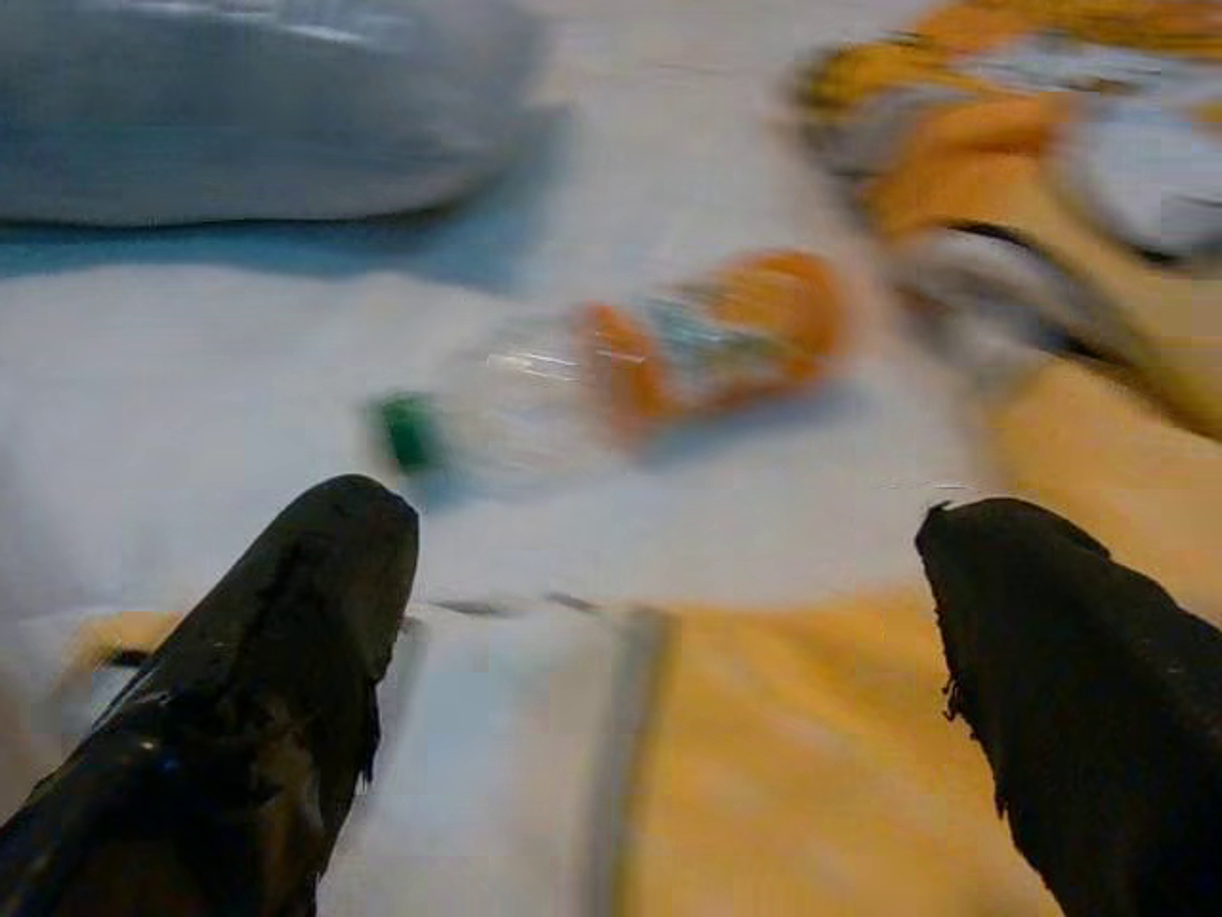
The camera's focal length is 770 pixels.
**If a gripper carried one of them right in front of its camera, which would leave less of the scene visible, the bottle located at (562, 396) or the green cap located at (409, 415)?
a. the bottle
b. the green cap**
a

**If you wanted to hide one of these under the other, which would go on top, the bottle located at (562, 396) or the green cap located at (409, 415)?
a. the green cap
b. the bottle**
b

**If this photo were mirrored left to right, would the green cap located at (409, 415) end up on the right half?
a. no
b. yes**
b

